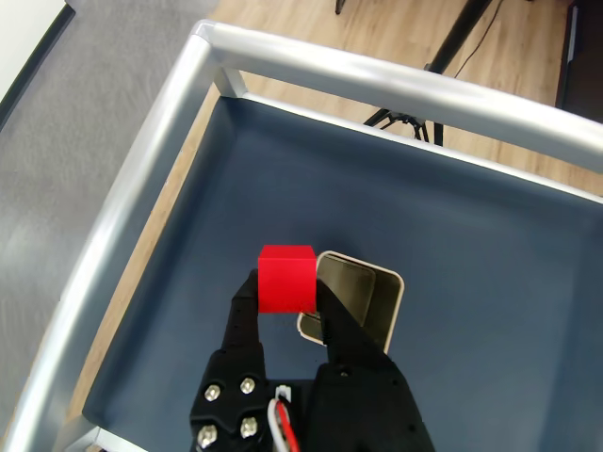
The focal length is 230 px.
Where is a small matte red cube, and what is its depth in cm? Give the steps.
Location: (279, 286)
Endpoints: (258, 279), (316, 279)
Span in the image = 316 − 258 = 58 px
True span ≈ 3.1 cm
Distance = focal length × true span ÷ span in the image = 230 × 3.1 ÷ 58 = 12.3 cm
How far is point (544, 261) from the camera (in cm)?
24.9
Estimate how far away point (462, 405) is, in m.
0.244
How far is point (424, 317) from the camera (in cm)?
25.5
